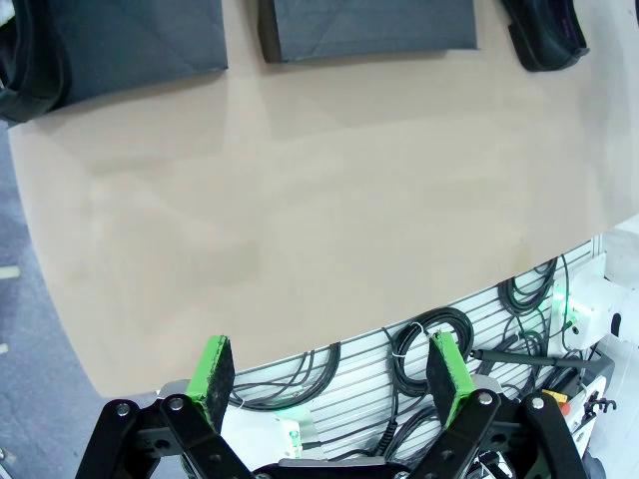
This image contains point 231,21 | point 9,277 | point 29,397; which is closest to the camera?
point 231,21

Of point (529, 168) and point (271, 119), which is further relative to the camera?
point (529, 168)

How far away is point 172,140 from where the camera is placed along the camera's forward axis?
1.068 feet

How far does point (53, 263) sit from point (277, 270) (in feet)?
0.82

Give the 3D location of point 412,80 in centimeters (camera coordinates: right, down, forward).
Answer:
(10.7, -18.4, 37.3)

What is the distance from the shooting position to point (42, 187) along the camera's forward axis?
29.6 centimetres

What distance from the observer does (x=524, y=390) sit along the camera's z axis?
0.75 metres

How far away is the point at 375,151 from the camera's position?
0.38 metres

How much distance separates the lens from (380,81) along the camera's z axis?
1.196 ft

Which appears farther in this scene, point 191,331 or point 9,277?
point 9,277

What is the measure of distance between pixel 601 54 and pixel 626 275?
0.57 meters

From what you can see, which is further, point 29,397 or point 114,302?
point 29,397

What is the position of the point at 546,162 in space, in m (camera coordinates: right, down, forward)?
(0.336, -0.118, 0.449)

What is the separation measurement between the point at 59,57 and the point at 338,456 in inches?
29.72

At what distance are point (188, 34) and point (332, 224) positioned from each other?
238 mm

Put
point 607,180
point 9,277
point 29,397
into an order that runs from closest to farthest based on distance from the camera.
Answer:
point 607,180 → point 9,277 → point 29,397

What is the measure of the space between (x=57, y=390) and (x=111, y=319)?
132.6 centimetres

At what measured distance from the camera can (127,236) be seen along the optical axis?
0.33 m

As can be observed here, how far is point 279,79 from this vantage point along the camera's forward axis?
0.34 m

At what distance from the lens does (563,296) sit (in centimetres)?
70.0

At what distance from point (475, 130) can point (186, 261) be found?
1.222 feet

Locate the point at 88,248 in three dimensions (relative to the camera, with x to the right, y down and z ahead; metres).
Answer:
(-0.239, 0.007, 0.323)

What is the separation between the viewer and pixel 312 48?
11.13 inches
